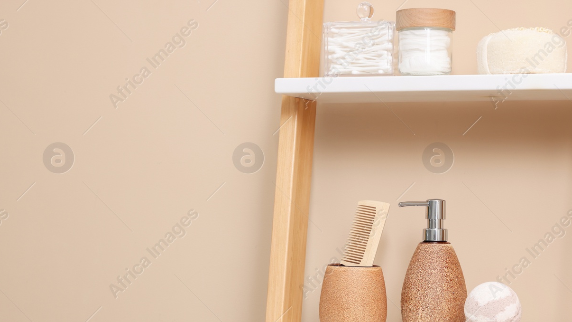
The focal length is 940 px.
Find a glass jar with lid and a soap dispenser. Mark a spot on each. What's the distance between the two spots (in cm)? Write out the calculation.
Glass jar with lid: pixel (425, 41), depth ≈ 118.8 cm
Soap dispenser: pixel (434, 281), depth ≈ 121.1 cm
Gap across the image ≈ 30.5 cm
Depth gap = 121.1 − 118.8 = 2.3 cm
Distance = √(gap across the image² + depth gap²) = √(30.5² + 2.3²) = 30.6 cm
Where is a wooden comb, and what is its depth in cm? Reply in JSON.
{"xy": [365, 233], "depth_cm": 123.6}
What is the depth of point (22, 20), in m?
1.53
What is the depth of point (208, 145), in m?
1.44
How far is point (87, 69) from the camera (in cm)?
149.7
